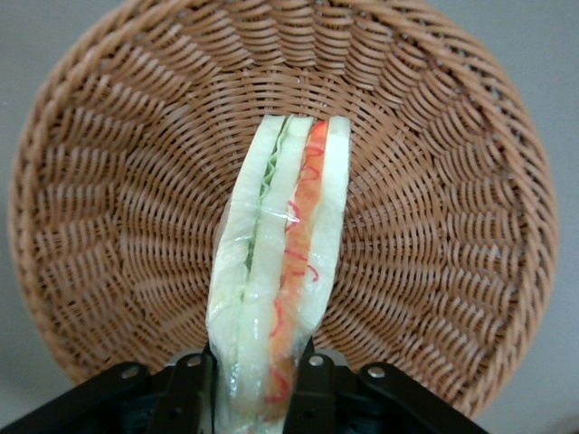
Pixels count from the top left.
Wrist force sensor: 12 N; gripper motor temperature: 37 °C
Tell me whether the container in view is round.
Yes, the container is round.
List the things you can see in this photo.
wrapped sandwich, wicker basket, black gripper, grey surface
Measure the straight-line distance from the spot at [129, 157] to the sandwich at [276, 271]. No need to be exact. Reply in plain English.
As the crow flies, the spot at [129, 157] to the sandwich at [276, 271] is 143 millimeters.
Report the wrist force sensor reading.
The wrist force sensor reads 12 N.
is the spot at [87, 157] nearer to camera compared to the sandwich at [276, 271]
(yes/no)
no
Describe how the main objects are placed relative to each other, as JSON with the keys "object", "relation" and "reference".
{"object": "wrapped sandwich", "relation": "in", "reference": "wicker basket"}
